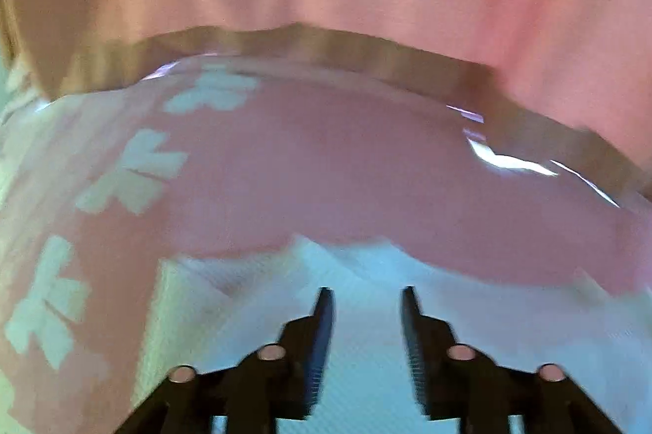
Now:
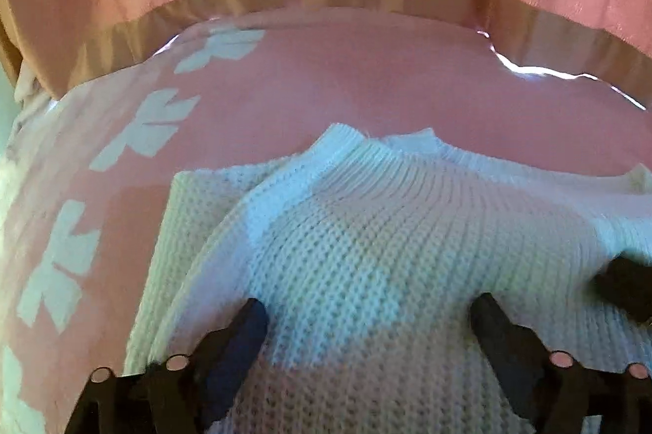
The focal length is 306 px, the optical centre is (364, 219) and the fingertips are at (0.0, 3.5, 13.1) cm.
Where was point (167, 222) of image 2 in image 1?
[156, 305]
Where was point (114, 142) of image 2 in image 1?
[101, 181]
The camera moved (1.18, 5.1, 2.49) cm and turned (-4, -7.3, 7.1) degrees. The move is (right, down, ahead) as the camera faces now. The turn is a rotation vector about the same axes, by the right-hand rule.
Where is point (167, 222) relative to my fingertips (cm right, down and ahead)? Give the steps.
Same point in image 1: (156, 305)
Lens distortion: too large to triangulate
Depth by eye: about 13.0 cm
Right of the camera: about -9.9 cm
Down from the camera: about 0.2 cm
From the fingertips = (right, down, depth) - fingertips = (-9.9, 0.2, 13.0) - (0.0, 3.5, 13.1) = (-9.9, -3.3, -0.1) cm
Between the fingers? no
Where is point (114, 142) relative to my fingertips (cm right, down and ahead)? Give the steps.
Same point in image 1: (101, 181)
Lens distortion: too large to triangulate
Depth by eye: about 20.6 cm
Right of the camera: about -23.1 cm
Down from the camera: about -7.1 cm
From the fingertips = (right, down, depth) - fingertips = (-23.1, -7.1, 20.6) - (0.0, 3.5, 13.1) = (-23.1, -10.6, 7.5) cm
Between the fingers? no
